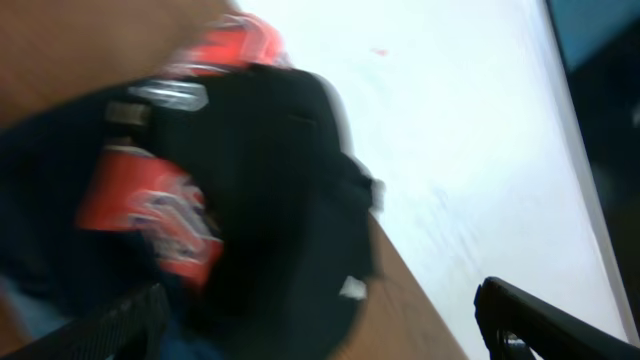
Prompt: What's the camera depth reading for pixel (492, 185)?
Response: approx. 56.8 centimetres

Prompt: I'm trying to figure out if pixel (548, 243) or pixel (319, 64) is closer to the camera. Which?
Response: pixel (319, 64)

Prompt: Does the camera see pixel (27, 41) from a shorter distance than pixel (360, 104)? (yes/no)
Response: yes

